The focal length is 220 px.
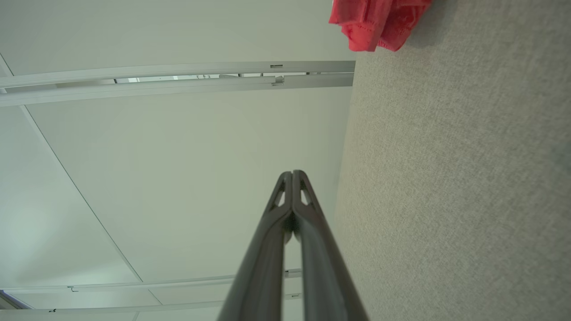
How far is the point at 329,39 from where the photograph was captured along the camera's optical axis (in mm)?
611

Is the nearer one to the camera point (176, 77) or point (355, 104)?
point (355, 104)

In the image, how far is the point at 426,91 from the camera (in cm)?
18.4

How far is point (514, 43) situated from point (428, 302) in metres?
0.210

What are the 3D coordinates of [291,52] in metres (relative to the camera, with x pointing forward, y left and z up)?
(0.625, -0.015, 0.303)

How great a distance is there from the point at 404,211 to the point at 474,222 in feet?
0.259

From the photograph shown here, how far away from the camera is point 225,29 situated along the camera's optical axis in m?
0.586

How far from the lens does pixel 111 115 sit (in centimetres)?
64.8

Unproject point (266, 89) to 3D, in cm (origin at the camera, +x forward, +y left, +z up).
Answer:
(66.7, 5.8, 21.0)

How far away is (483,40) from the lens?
13.2 cm

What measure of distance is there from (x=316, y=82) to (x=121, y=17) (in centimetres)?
53.8

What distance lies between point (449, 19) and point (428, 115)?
0.071 metres

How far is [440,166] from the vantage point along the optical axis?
0.174m

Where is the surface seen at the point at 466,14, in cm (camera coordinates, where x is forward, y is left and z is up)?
(14.2, -12.0, 9.7)

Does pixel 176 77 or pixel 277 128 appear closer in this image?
pixel 176 77

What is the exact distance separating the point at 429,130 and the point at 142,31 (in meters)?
0.687

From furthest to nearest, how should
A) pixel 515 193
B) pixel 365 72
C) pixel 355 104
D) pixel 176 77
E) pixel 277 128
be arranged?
pixel 277 128, pixel 176 77, pixel 355 104, pixel 365 72, pixel 515 193

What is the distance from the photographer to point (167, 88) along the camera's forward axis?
0.627 meters

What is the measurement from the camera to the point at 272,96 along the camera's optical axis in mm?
680

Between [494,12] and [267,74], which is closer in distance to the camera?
[494,12]

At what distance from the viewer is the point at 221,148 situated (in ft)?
2.457

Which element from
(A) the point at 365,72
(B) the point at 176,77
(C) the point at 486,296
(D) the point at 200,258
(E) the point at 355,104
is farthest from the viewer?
(D) the point at 200,258

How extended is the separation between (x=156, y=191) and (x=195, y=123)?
1.041 ft
